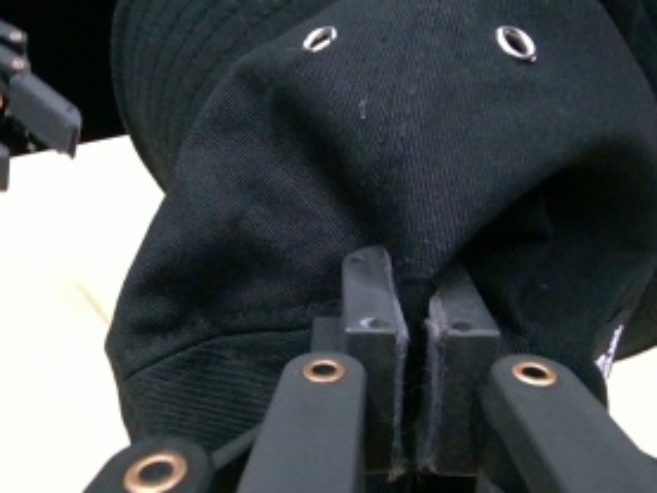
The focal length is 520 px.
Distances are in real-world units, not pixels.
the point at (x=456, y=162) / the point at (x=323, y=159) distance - 2.6 centimeters
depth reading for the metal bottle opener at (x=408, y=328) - No metal bottle opener visible
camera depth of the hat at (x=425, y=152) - 8.9 centimeters
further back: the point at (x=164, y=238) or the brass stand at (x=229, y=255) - Not found
